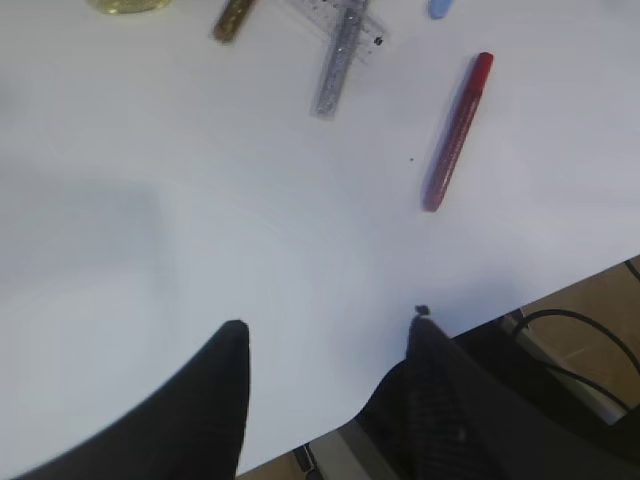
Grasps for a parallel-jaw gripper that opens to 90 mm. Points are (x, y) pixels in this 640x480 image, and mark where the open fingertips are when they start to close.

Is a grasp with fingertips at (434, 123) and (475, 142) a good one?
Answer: Yes

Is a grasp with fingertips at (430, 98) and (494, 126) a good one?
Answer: Yes

